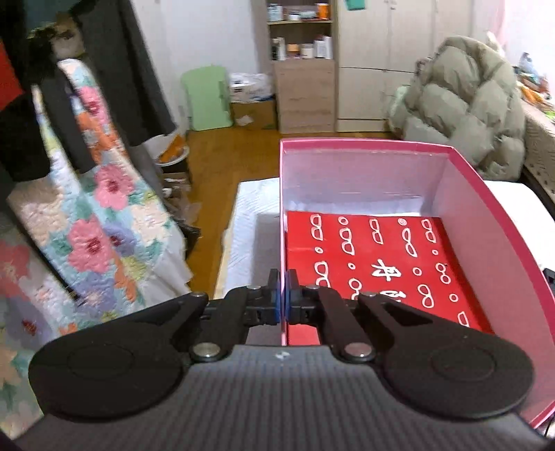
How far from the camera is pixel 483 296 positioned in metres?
0.188

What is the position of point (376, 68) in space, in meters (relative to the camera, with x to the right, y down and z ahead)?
(0.709, -1.083, 1.594)

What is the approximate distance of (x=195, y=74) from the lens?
75.57 inches

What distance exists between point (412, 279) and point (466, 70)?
0.937m

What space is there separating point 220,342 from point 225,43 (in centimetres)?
228.5

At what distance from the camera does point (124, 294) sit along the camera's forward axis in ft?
2.092

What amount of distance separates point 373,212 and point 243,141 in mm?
1842

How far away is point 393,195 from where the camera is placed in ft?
0.919

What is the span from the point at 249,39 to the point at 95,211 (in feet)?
5.992

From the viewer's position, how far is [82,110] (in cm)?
56.9

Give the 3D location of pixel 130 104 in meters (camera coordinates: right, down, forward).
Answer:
(-0.466, -0.345, 0.658)

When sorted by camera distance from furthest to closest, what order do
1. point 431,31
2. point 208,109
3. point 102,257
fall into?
point 208,109 > point 431,31 > point 102,257

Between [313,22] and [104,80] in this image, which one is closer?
[104,80]

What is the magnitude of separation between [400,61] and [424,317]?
2.060 m

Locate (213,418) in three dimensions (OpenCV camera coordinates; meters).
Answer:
(-0.013, 0.041, 0.039)

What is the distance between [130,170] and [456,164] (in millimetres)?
874

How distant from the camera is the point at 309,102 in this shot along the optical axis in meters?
1.831

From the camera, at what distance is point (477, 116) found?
0.635 m

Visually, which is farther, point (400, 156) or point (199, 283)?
point (199, 283)

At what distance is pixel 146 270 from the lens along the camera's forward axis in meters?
0.814

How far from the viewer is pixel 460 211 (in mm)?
231

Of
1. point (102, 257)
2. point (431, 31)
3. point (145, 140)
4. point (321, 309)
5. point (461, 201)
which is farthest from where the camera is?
point (431, 31)
